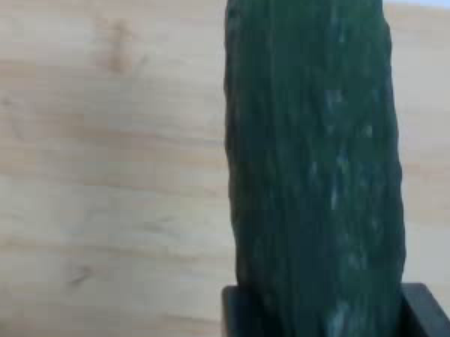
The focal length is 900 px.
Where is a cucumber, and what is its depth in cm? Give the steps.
Position in the image: (308, 84)
Opposite edges: (230, 184), (400, 170)
Size in the image = √((400 − 230)² + (184 − 170)²) = 171 px
Real size ≈ 3.4 cm
Depth = focal length × real size ÷ size in the image = 900 × 3.4 ÷ 171 = 17.9 cm
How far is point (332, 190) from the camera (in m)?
0.170
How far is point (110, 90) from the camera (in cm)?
36.7
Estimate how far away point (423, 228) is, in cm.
35.8
